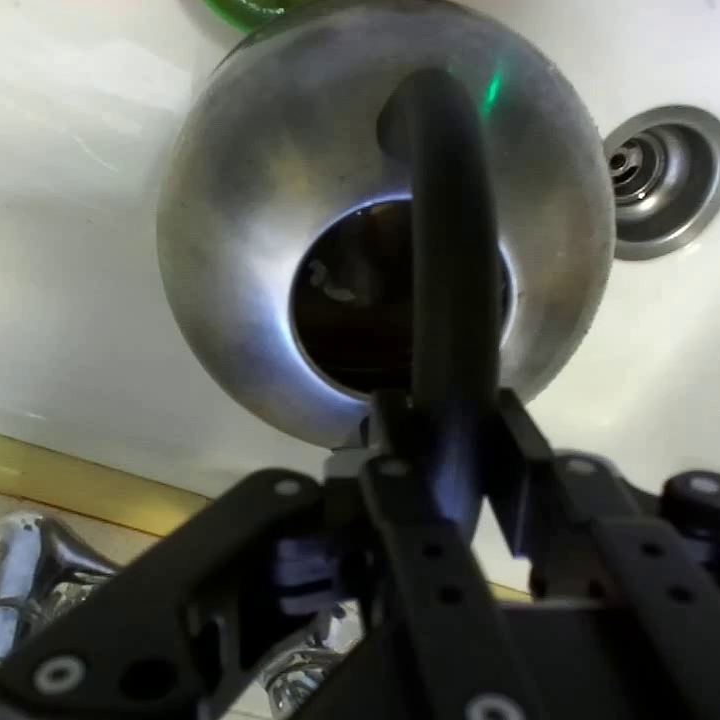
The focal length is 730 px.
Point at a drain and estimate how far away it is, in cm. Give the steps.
Position in the image: (675, 185)
Opposite edges: (665, 106), (679, 248)
Size in pixels = √((679 - 665)² + (248 - 106)²) = 143 px
Physical size ≈ 10.2 cm
Depth = focal length · physical size / size in pixels = 730 · 10.2 / 143 = 52.1 cm
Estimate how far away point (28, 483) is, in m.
0.376
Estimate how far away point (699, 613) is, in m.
0.084
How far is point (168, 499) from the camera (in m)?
0.401
